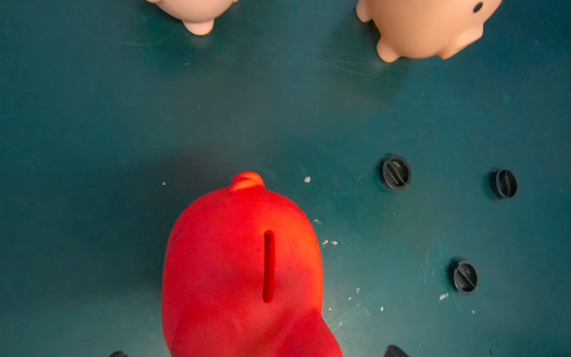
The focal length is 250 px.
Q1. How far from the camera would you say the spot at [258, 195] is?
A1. 0.137 meters

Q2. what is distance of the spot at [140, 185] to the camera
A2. 0.192 meters

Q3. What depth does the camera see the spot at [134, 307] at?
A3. 0.173 meters

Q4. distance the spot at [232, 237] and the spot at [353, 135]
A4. 0.193 meters

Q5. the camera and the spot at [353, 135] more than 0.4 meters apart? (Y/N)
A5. N

